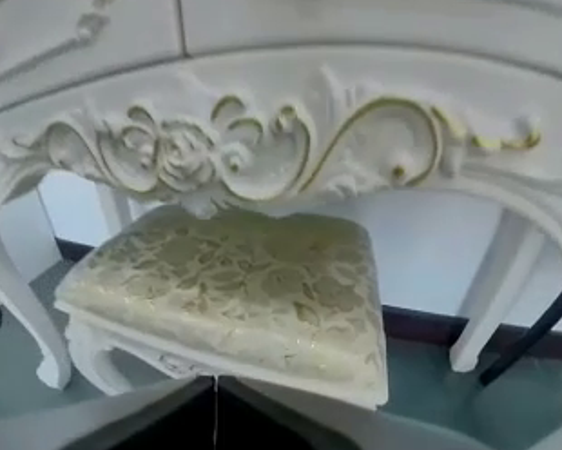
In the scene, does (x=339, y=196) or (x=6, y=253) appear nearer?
(x=339, y=196)

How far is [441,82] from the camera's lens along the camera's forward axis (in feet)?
0.334

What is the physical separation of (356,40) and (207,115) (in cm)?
7.6

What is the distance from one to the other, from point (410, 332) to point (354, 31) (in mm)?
778

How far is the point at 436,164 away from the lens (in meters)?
0.115

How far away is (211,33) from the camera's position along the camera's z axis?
117 mm

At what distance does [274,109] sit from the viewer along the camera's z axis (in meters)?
0.123

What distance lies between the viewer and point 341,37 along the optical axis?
10.7 centimetres

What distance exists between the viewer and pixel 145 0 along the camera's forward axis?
0.113 m

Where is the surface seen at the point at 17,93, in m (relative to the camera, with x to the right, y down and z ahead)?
(-0.198, -0.109, 0.140)

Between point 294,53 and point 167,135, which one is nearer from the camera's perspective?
point 294,53

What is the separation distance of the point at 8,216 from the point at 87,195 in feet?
1.194

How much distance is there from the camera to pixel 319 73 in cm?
11.4

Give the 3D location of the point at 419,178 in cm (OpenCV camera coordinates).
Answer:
(6.2, -2.0, 12.1)

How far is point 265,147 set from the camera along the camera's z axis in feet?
0.430

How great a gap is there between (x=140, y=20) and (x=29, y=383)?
0.923m

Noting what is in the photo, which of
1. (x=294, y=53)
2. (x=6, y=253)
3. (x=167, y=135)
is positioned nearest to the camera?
(x=294, y=53)
